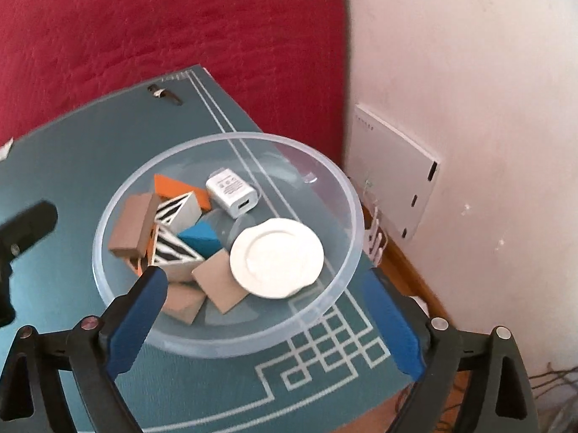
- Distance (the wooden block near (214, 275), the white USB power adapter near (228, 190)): 3.2 inches
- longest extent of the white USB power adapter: 1.9 inches
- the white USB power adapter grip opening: 1.3 inches
